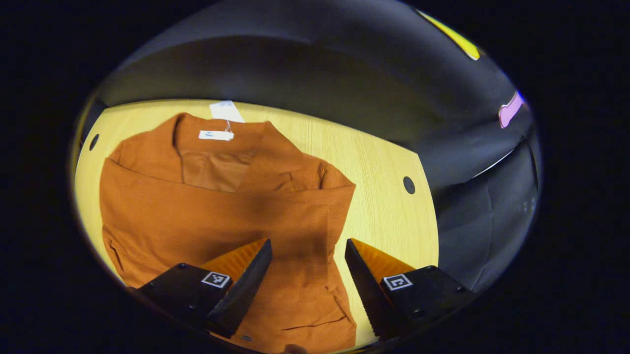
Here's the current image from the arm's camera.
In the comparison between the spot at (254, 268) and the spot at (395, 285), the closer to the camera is the spot at (395, 285).
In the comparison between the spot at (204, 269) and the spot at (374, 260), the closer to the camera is the spot at (204, 269).
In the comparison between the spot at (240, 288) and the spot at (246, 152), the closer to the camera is the spot at (240, 288).
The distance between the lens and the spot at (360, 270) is 3.9in.
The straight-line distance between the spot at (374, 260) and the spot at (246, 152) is 9.4in.
